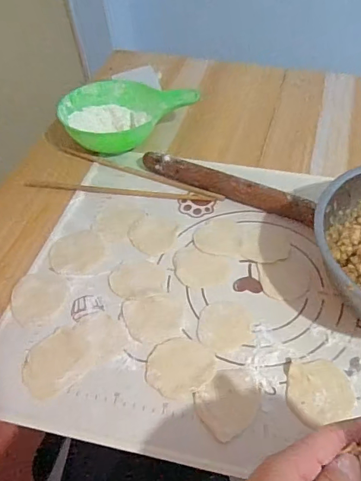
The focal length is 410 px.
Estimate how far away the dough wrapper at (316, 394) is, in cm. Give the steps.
Edge pixels: (285, 394), (354, 394)
True size: about 6.6 cm
Size in pixels = 354 - 285 = 69 px
Distance = focal length * true size / size in pixels = 410 * 6.6 / 69 = 39.2 cm
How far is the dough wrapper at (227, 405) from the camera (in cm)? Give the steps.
Edge pixels: (202, 423), (255, 380)
True size: about 6.5 cm
Size in pixels = sqrt((255 - 202)^2 + (423 - 380)^2) = 68 px
Distance = focal length * true size / size in pixels = 410 * 6.5 / 68 = 39.2 cm
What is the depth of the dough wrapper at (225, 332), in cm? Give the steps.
Edge pixels: (197, 328), (252, 328)
True size: about 5.9 cm
Size in pixels = 252 - 197 = 55 px
Distance = focal length * true size / size in pixels = 410 * 5.9 / 55 = 44.0 cm
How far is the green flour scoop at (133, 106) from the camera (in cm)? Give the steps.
Edge pixels: (56, 116), (199, 96)
True size: about 21.8 cm
Size in pixels = sqrt((199 - 56)^2 + (116 - 96)^2) = 144 px
Distance = focal length * true size / size in pixels = 410 * 21.8 / 144 = 62.1 cm
